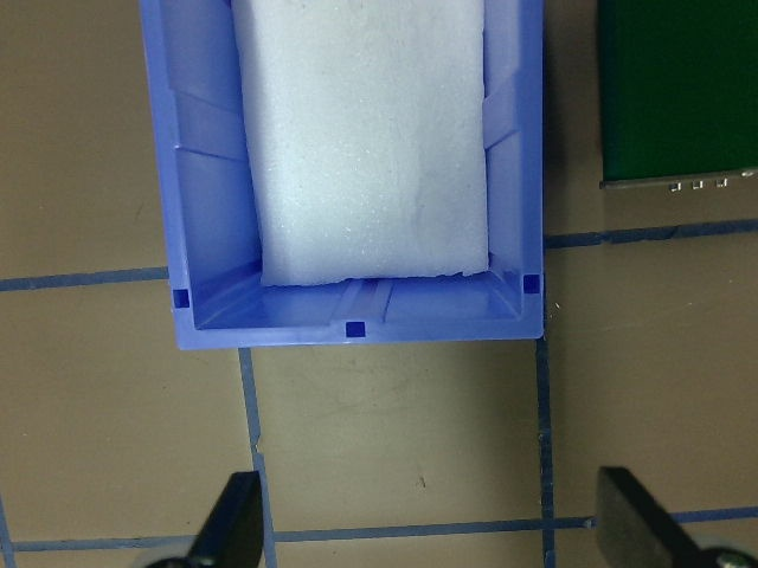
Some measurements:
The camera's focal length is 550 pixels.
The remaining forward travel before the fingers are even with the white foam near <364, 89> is 23.8 cm.
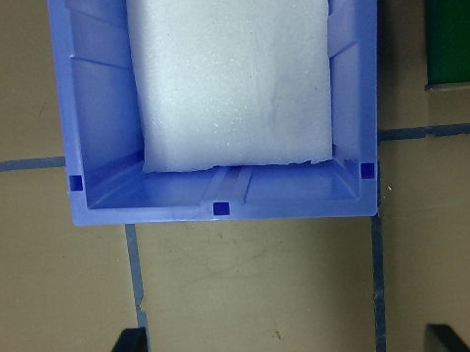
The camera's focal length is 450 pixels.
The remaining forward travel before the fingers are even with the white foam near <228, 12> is 23.5 cm.
